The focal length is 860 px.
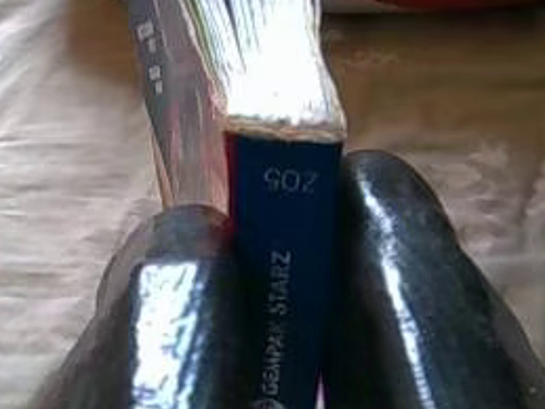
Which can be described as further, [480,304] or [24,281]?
[24,281]

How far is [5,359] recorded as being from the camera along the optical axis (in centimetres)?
50.3

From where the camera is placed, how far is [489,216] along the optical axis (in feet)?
1.836

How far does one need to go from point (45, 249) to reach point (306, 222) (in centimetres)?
51.8

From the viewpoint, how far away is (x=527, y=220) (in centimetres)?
55.3

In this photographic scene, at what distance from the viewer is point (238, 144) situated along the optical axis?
79 millimetres

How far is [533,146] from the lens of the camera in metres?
0.602

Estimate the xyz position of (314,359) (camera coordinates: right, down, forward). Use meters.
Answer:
(0.004, 0.016, 0.087)

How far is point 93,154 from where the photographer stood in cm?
64.6

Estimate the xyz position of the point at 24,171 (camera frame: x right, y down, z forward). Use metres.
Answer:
(-0.190, -0.024, 0.639)

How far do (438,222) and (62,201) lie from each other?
556 millimetres

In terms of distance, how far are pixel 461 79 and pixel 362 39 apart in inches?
3.74

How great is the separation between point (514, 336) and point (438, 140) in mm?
559

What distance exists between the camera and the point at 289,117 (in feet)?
0.264

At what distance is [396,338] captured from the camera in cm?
6.7

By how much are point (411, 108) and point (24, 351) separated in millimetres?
334

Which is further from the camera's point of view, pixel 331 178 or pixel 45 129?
pixel 45 129

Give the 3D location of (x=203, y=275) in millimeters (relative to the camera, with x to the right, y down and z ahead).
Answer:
(-6, 6, 71)

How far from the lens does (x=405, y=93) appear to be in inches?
25.87

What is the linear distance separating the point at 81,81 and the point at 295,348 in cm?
66.3

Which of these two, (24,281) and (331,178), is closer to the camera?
(331,178)
